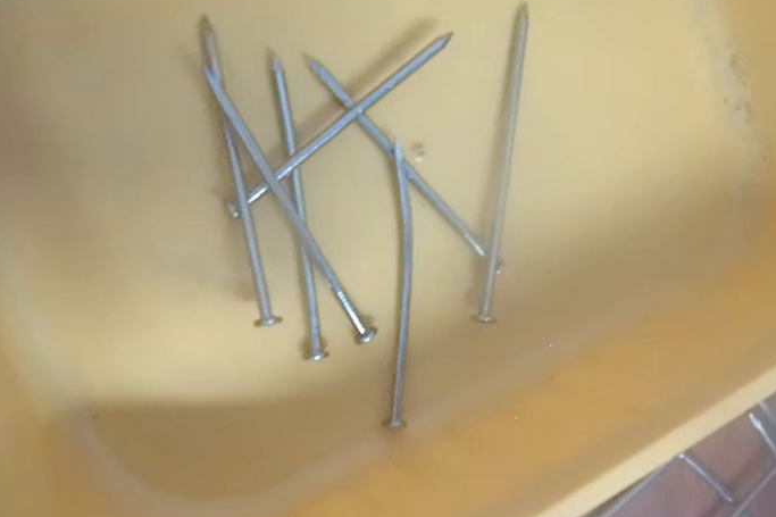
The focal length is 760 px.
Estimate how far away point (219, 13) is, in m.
0.194
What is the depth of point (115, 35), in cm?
18.5
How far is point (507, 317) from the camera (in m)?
0.226
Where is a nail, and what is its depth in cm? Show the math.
Location: (524, 5)
Edge pixels: (484, 321), (523, 2)
Apparent size = √((523 - 484)² + (321 - 2)²) = 321 px
Physical size ≈ 8.8 cm
Distance from the camera = focal length · physical size / apparent size = 760 · 8.8 / 321 = 20.8 cm
